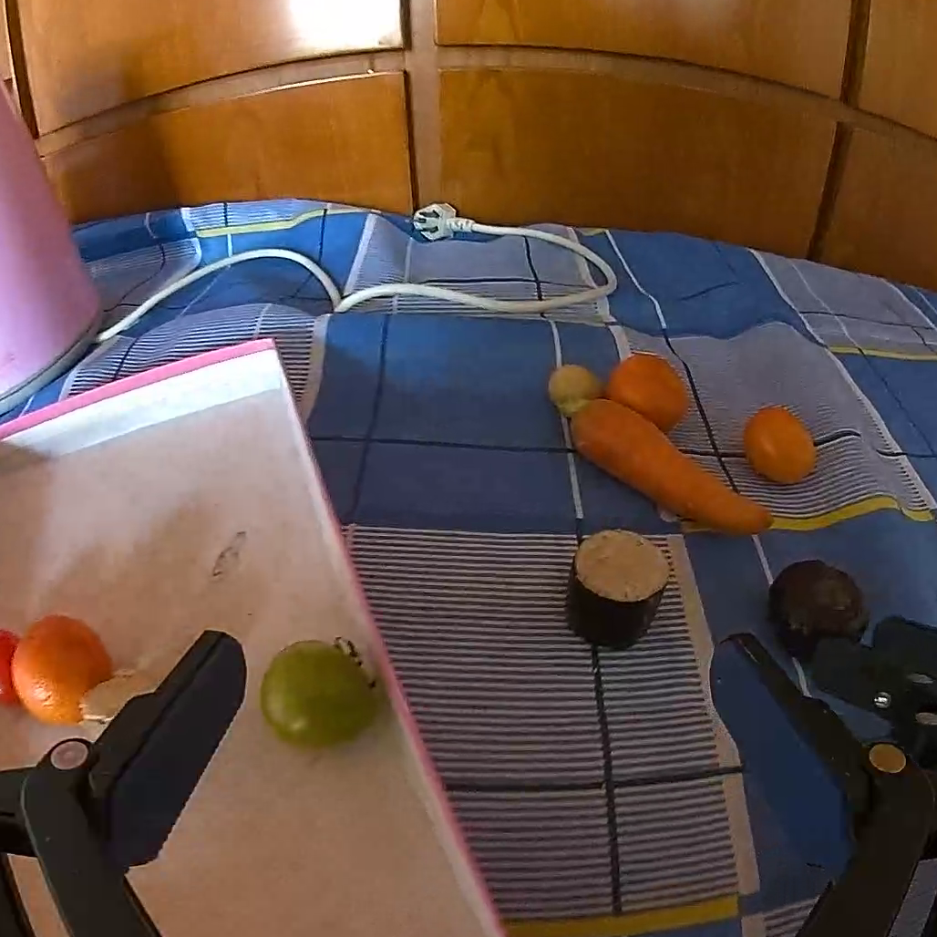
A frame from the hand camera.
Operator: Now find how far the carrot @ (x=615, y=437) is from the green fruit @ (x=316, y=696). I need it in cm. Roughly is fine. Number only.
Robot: 16
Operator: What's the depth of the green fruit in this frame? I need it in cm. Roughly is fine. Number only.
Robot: 14
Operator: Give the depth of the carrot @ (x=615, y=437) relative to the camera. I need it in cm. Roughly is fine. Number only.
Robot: 24
